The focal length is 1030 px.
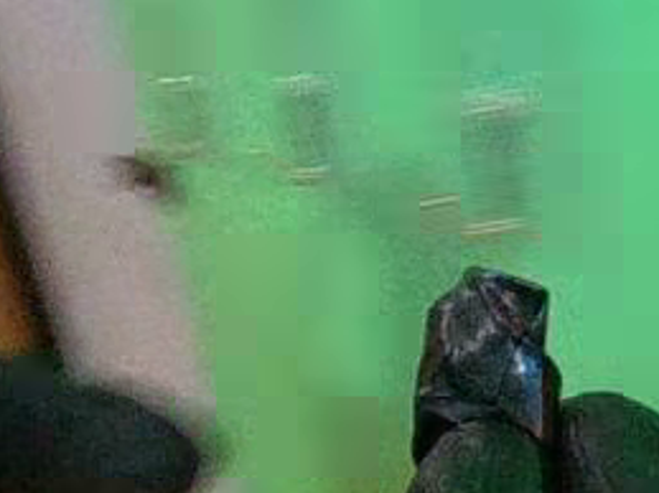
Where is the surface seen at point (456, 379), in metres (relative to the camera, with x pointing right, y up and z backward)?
(0.013, -0.013, -0.100)

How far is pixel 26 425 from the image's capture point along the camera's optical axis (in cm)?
18.9

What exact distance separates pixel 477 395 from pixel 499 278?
0.013 metres

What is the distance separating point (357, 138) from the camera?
0.825 ft

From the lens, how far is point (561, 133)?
175 millimetres

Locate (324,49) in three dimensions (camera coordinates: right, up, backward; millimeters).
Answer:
(-1, 47, -256)

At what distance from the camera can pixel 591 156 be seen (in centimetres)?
16.9

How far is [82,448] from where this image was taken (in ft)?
0.596

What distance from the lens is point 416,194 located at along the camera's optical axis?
9.08 inches

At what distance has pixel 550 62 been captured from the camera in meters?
0.173

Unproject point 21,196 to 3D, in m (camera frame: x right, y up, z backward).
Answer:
(-0.262, 0.040, -0.924)

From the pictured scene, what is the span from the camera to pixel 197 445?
178 millimetres

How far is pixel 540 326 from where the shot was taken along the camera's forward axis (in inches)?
3.93
